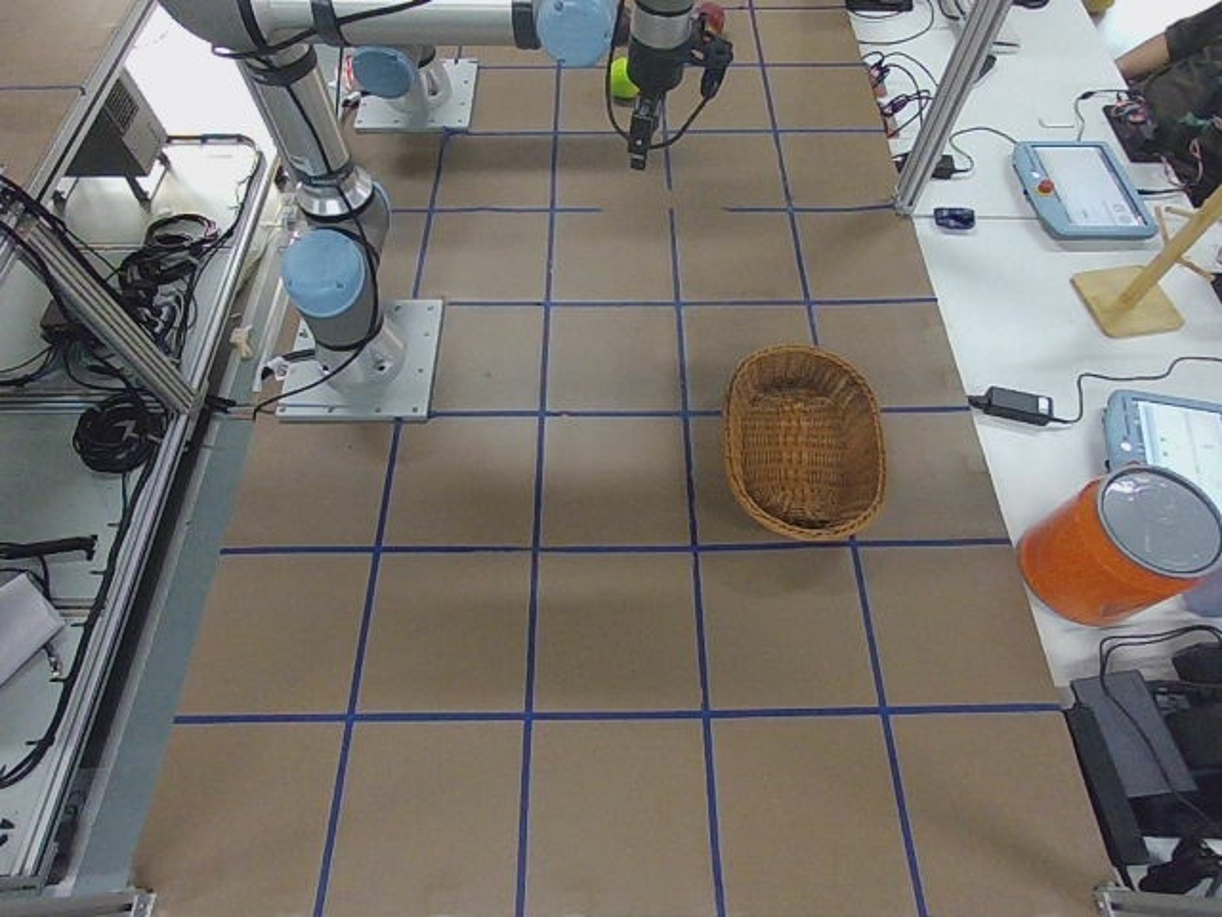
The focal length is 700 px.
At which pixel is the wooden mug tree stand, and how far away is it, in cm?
(1127, 302), 137.0 cm
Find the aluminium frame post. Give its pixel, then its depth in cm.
(974, 46), 110.8 cm
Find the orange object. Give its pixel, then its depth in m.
(1125, 543), 0.919 m
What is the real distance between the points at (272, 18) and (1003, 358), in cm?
127.7
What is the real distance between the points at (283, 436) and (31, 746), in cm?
106.6
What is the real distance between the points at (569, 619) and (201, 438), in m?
1.548
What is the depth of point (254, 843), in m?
0.872
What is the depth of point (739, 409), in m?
1.147
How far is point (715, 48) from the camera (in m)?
0.876
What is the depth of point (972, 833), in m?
0.872
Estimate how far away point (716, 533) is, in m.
1.073
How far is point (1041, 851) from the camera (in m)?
0.864
